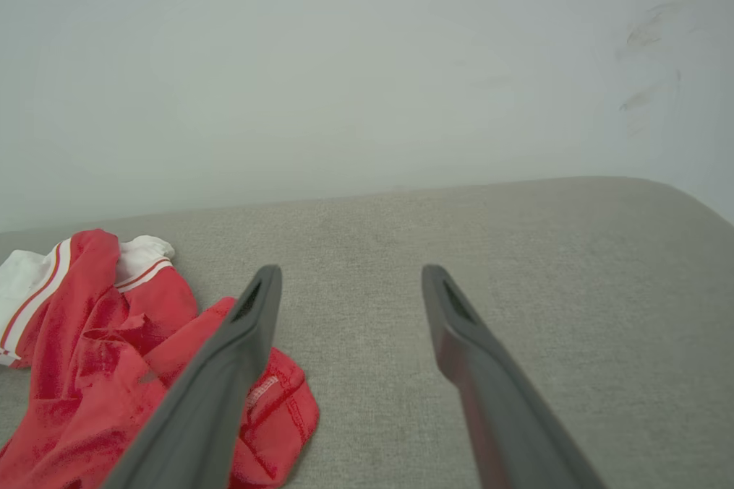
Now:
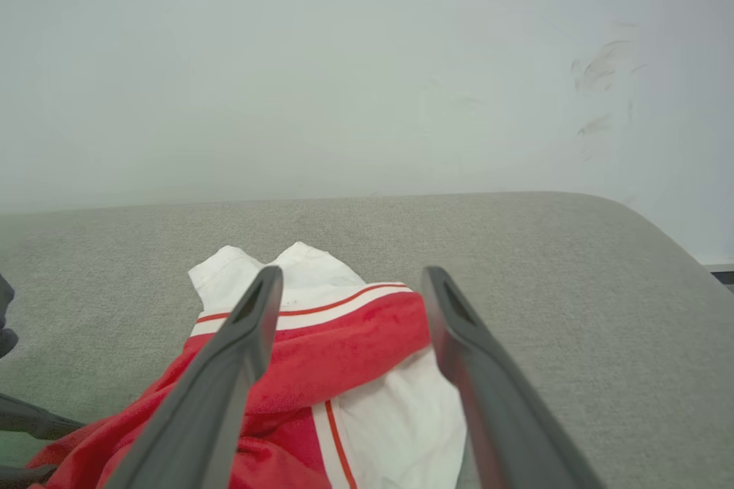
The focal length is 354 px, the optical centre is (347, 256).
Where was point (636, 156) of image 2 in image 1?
[684, 130]
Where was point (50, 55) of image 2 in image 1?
[62, 64]
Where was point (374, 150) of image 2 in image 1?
[396, 140]
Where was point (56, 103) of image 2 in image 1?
[72, 113]
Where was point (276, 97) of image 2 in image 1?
[292, 92]
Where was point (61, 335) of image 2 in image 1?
hidden
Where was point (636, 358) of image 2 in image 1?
[705, 373]
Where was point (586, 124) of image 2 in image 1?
[628, 99]
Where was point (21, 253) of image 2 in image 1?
hidden
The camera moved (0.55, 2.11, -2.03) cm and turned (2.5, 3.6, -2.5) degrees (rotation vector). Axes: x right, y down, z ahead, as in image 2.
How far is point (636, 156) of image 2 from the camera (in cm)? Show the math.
Match in image 1: (684, 130)
Lens distortion: too large to triangulate
Estimated depth: about 57.8 cm
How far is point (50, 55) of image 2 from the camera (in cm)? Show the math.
Match in image 1: (62, 64)
Lens distortion: too large to triangulate
Estimated depth: about 49.7 cm
